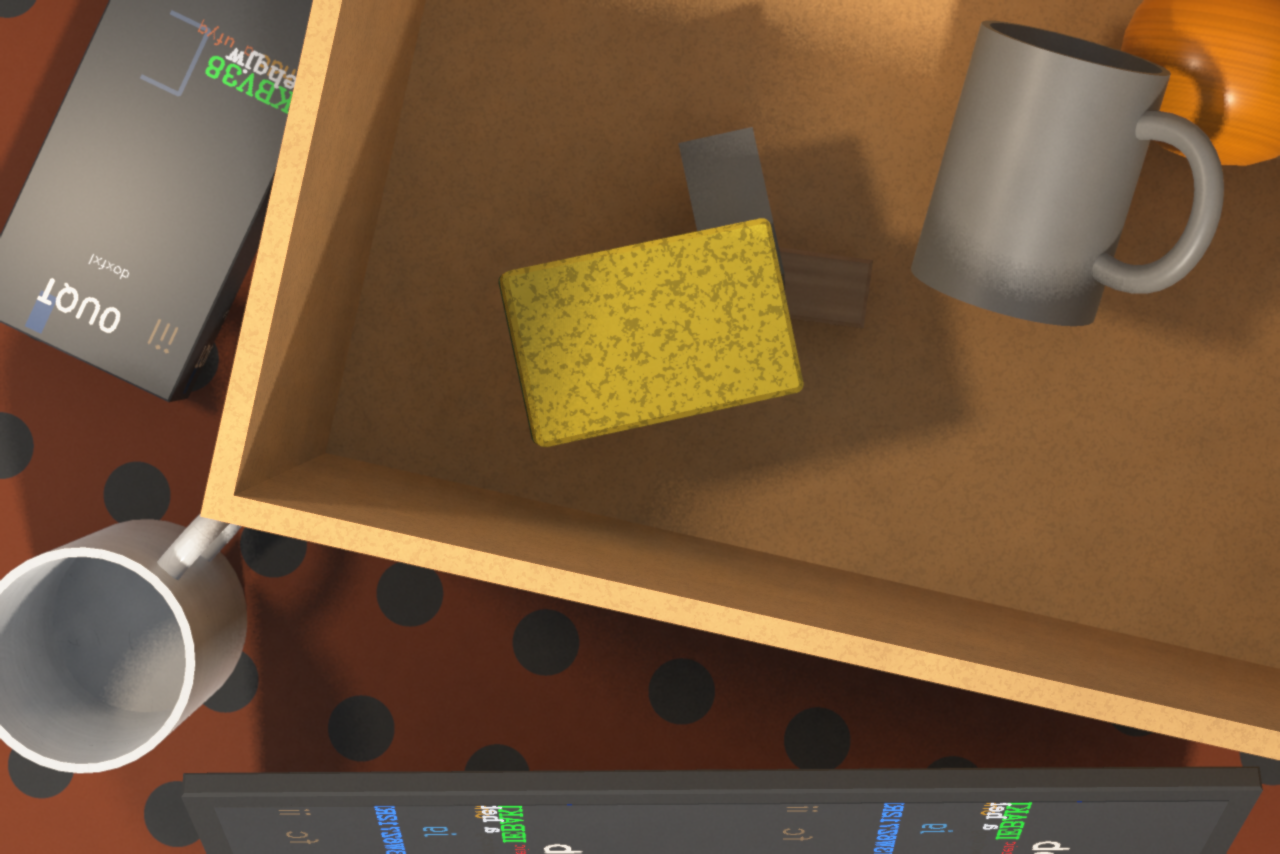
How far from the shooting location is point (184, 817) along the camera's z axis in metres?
0.96

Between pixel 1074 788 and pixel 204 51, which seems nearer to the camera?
pixel 1074 788

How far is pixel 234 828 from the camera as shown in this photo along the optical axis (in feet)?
2.62

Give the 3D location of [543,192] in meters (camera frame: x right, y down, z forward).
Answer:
(-0.037, -0.089, 0.949)

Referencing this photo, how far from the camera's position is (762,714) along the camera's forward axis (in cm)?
96.1

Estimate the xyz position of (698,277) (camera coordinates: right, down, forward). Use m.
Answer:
(0.020, -0.051, 0.860)

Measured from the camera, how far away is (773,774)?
30.63 inches

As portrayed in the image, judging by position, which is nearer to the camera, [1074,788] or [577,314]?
[1074,788]

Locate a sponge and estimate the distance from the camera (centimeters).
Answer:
[650, 332], 85.8 centimeters

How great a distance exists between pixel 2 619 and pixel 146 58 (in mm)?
209

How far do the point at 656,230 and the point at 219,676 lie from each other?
23.3 centimetres

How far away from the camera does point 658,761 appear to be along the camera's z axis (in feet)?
3.16

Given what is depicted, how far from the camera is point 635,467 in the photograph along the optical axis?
954 mm

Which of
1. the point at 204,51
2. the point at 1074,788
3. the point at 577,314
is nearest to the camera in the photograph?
the point at 1074,788

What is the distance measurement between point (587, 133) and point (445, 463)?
137mm

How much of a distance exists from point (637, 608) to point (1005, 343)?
0.882 ft

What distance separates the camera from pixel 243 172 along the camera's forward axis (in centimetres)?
91.1

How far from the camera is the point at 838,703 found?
961 mm
